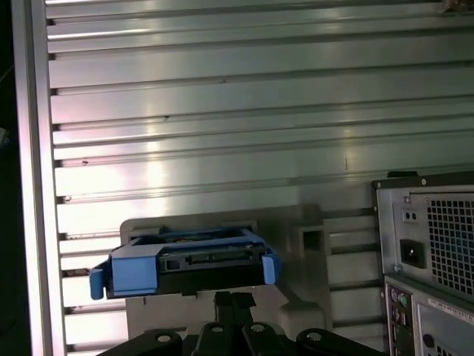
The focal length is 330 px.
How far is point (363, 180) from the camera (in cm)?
36.2
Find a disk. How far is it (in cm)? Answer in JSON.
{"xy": [188, 264], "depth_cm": 19.8}
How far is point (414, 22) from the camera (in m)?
0.372
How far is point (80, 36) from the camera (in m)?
0.363
